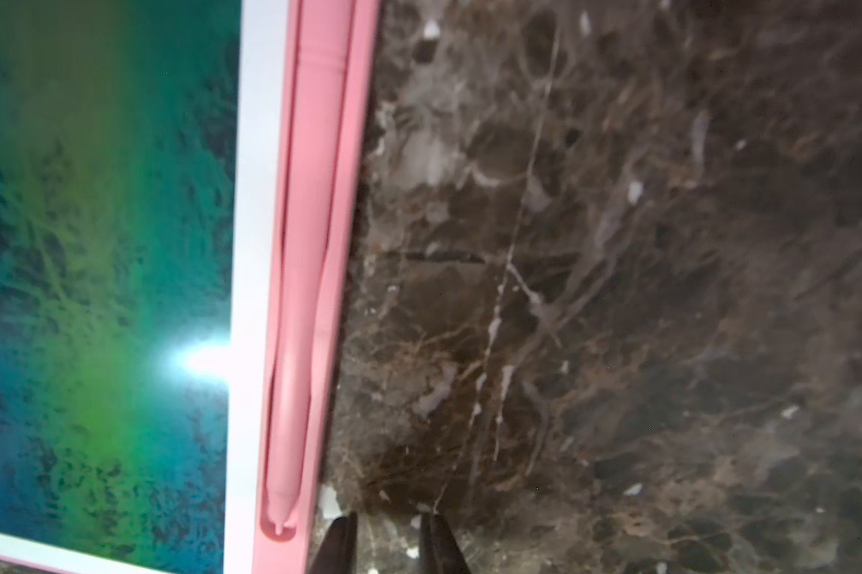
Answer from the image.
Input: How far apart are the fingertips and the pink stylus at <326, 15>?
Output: Approximately 10.8 cm.
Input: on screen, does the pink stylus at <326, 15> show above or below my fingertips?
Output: Above.
